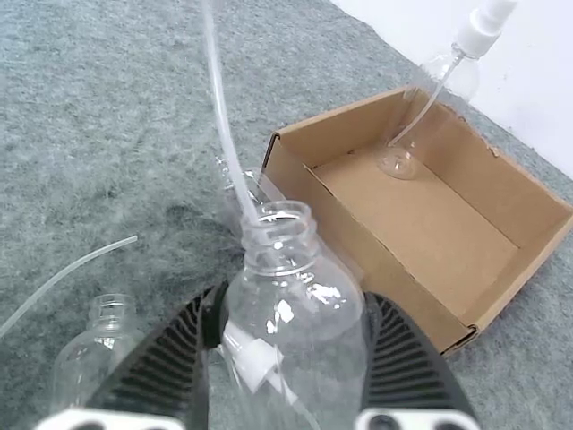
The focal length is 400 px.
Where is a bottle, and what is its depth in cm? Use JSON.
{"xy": [446, 80], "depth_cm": 32.3}
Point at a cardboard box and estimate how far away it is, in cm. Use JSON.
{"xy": [450, 241], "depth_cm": 35.9}
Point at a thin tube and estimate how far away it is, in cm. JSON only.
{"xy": [66, 270], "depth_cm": 22.7}
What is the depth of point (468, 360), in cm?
28.6
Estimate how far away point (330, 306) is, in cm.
12.1
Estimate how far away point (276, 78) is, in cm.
44.8
